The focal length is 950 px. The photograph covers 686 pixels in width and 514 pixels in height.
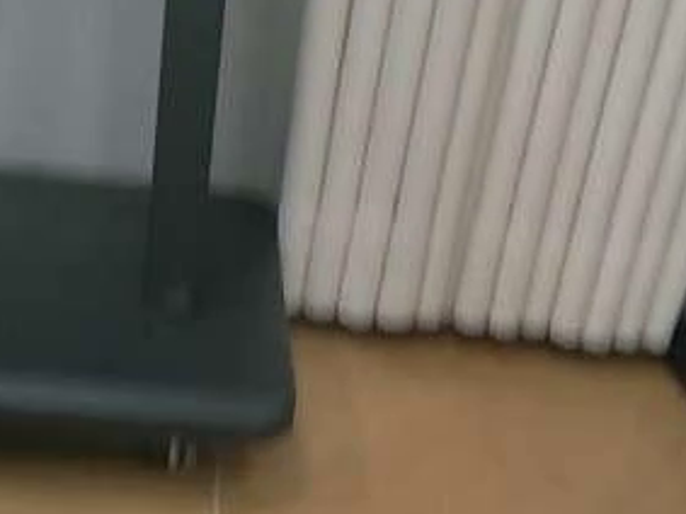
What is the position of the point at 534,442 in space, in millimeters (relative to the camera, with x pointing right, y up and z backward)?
(160, -156, -788)

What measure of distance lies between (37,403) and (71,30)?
0.483m

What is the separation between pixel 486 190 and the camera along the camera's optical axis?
33.89 inches

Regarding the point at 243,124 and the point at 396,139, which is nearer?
the point at 396,139

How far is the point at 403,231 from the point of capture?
860 mm

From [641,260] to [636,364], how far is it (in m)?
0.122

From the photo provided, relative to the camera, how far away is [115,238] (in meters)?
0.840

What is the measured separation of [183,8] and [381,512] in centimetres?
37.5

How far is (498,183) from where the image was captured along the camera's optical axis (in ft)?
2.819

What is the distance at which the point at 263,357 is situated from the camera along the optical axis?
2.195 ft

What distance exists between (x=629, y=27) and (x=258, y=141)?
35.8cm

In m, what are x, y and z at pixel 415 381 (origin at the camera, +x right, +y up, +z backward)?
(0.065, -0.114, -0.852)

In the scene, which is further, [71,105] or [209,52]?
[71,105]

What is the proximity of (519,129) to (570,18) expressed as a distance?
9.8 cm

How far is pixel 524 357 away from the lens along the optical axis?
92.9 cm

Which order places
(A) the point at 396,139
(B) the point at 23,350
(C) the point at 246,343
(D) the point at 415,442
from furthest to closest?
(A) the point at 396,139
(D) the point at 415,442
(C) the point at 246,343
(B) the point at 23,350

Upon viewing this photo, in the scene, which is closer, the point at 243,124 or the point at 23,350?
the point at 23,350

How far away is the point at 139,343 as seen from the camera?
2.177 feet

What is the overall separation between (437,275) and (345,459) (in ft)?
0.759

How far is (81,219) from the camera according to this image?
873mm

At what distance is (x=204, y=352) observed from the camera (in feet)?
2.184

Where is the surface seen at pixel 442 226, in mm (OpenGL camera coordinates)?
(89, 25, -868)

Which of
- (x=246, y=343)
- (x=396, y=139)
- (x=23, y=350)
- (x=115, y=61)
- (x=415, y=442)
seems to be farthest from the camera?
(x=115, y=61)
